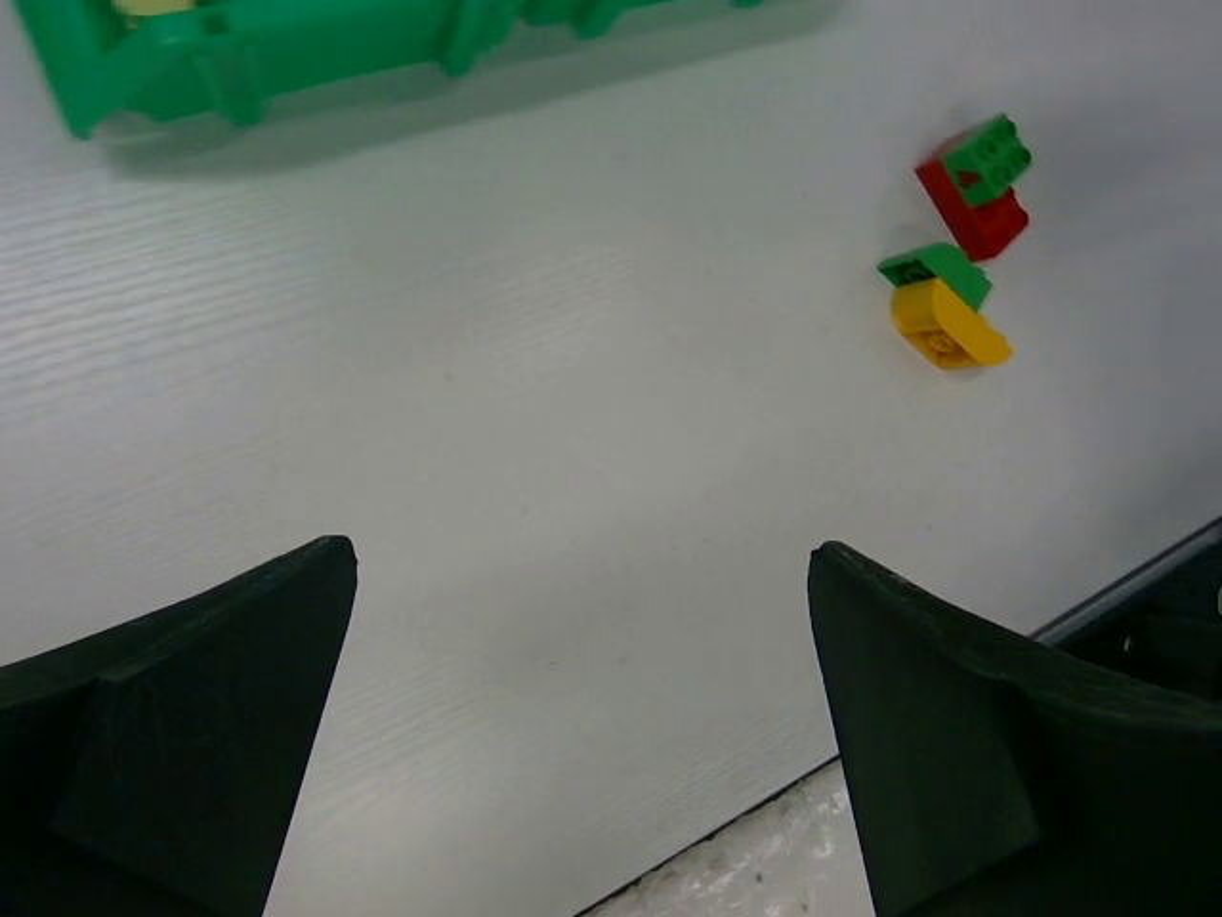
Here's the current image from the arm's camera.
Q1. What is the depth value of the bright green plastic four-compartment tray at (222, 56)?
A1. The bright green plastic four-compartment tray at (222, 56) sits about 23.0 cm away.

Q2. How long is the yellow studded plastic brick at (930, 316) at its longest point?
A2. My estimate is 6.0 cm.

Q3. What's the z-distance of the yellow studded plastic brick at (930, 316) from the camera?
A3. It's 37.7 cm away.

